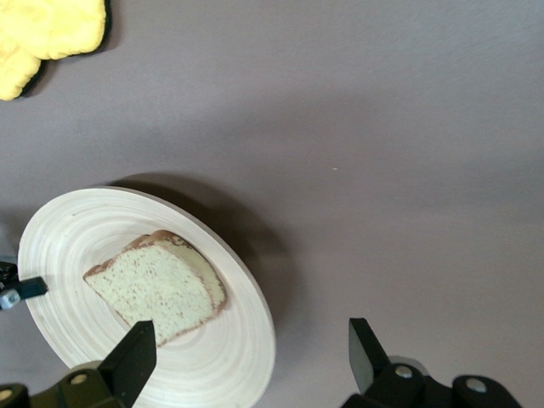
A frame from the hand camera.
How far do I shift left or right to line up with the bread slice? 10.0 centimeters to the left
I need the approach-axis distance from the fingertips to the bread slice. about 15.7 centimeters
